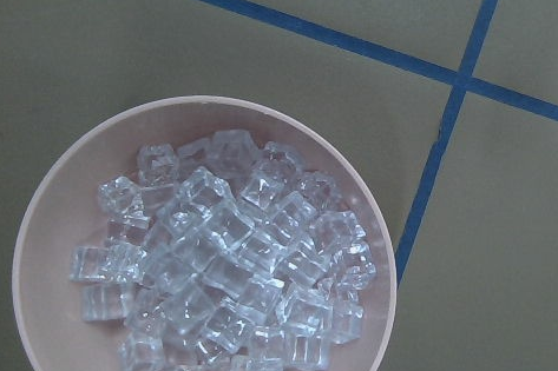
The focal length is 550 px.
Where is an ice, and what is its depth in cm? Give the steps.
Pixel: (107, 302)
Edge pixels: (83, 302), (132, 302)
Size in pixels = 132 - 83 = 49 px
Real size ≈ 2.8 cm
Distance from the camera = focal length * real size / size in pixels = 550 * 2.8 / 49 = 31.4 cm
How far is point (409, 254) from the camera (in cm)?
38.5
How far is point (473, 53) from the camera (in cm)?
37.5
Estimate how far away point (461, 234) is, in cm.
38.5
